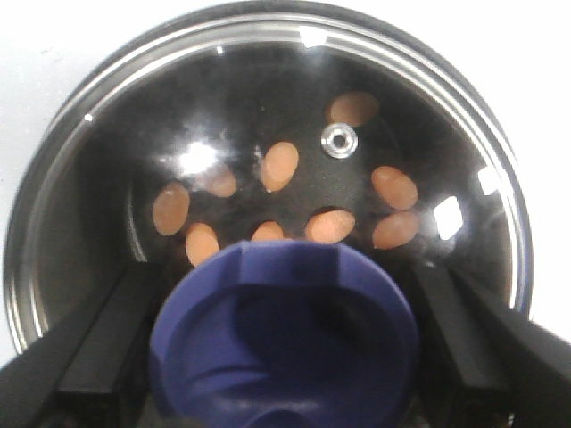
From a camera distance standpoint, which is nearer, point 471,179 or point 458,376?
point 458,376

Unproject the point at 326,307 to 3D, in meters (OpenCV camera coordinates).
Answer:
(0.009, 0.024, 0.092)

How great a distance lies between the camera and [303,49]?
0.13m

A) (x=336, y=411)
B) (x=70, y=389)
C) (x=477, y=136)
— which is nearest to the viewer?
(x=70, y=389)

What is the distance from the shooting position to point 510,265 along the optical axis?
0.475 ft

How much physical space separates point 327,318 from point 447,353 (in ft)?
0.08

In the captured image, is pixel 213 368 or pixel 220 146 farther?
pixel 220 146

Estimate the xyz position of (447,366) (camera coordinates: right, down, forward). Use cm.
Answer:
(2.8, 3.0, 7.8)

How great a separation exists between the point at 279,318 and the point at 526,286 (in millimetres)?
96

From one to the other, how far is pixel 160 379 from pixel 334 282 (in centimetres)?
3.7

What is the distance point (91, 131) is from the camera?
0.13 m

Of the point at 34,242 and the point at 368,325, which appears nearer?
the point at 368,325

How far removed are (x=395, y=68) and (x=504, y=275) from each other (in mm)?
78

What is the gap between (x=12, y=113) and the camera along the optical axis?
21.5cm

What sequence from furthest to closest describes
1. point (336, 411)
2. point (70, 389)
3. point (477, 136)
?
point (477, 136)
point (336, 411)
point (70, 389)

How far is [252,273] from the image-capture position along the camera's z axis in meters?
0.08

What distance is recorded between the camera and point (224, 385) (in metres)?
0.09

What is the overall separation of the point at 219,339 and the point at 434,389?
43 millimetres

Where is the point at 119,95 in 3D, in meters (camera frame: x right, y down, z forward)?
(-0.045, -0.027, 0.118)

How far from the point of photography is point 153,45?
0.386 feet

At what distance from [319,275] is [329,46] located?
0.246 ft

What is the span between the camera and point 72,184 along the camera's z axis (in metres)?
0.14

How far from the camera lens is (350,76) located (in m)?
0.14
